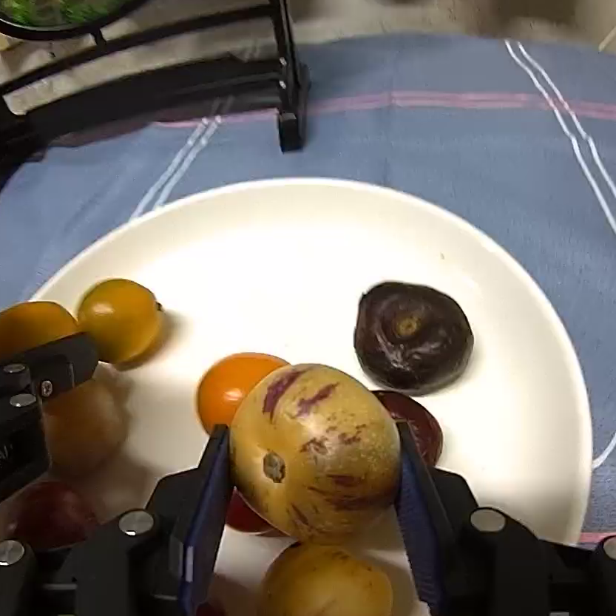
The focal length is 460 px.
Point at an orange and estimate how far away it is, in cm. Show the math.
Location: (231, 376)
Opposite edges: (199, 417), (260, 353)
Apparent size = √((260 − 199)² + (417 − 353)²) = 88 px
Real size ≈ 3.1 cm
Distance from the camera = focal length × real size ÷ apparent size = 460 × 3.1 ÷ 88 = 16.2 cm
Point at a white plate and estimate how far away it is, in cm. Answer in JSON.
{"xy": [256, 267], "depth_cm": 22.8}
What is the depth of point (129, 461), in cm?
17.3
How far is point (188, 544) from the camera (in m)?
0.072
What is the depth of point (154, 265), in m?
0.232
